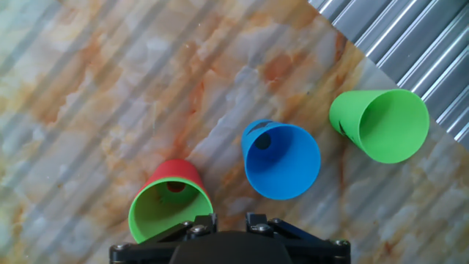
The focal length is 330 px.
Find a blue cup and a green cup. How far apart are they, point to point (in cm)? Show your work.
Blue cup: at (281, 149), depth: about 40.2 cm
Green cup: at (379, 117), depth: about 39.6 cm
Difference across the image: about 12.3 cm
Depth difference = 40.2 - 39.6 = 0.6 cm
Distance = sqrt(difference across the image^2 + depth difference^2) = sqrt(12.3^2 + 0.6^2) = 12.3 cm
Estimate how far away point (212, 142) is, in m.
0.398
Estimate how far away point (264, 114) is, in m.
0.399
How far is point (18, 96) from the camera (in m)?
0.358
